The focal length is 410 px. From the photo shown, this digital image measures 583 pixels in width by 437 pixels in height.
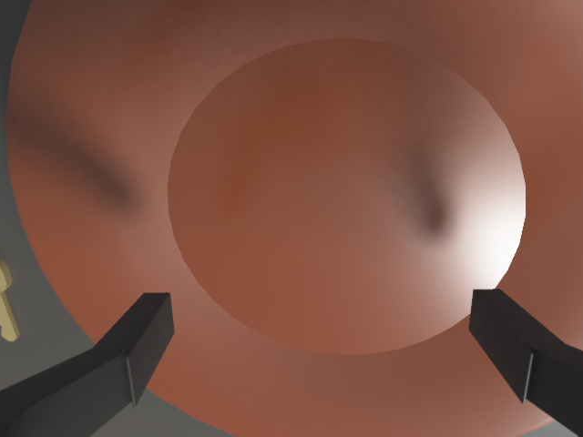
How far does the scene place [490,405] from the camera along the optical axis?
16.4 cm

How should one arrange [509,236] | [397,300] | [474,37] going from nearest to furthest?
[474,37], [509,236], [397,300]

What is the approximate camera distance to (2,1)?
0.133 metres

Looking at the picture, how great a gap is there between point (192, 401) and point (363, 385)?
7.6cm

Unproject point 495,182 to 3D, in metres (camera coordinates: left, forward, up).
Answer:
(-0.066, 0.133, 0.012)

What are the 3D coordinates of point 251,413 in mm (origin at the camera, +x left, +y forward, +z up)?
(18, 187, -88)

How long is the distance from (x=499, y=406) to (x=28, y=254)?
0.208 m

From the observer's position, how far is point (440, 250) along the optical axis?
14.8 centimetres

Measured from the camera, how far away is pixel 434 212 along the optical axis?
0.141 meters

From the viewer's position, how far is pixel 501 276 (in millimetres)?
149

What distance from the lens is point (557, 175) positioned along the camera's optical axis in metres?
0.126

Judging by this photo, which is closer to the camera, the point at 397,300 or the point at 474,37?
the point at 474,37

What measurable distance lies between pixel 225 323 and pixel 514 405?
0.394 feet

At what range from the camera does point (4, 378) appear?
0.231m

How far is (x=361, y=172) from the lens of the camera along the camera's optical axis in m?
0.138

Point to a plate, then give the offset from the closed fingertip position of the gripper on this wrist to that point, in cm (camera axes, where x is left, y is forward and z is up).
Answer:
(354,194), offset (-1.3, 1.3, 3.7)

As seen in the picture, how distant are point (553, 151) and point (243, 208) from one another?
0.102 metres

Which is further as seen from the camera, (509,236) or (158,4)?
(509,236)
